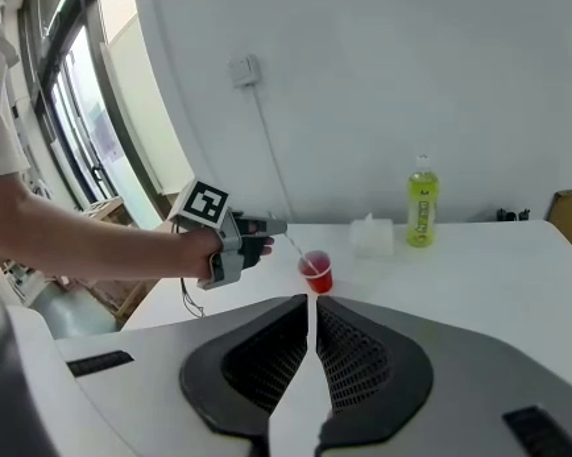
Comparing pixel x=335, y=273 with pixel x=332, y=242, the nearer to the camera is pixel x=335, y=273.
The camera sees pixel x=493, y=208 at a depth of 18.2 inches.
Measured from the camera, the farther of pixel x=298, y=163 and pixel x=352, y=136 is pixel x=298, y=163.
